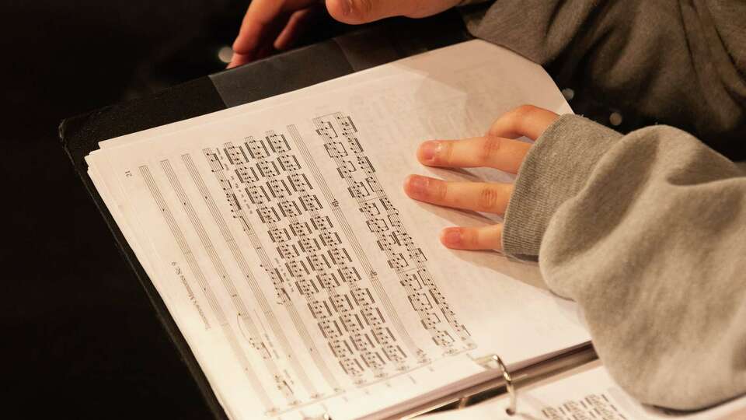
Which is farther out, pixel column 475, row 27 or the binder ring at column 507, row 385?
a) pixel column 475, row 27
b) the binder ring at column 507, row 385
a
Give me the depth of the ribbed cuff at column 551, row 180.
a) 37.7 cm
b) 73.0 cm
b
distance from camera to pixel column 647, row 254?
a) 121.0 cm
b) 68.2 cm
b
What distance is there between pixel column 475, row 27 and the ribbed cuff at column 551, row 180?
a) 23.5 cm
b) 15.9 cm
b
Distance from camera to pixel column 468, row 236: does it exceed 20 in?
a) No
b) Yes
b
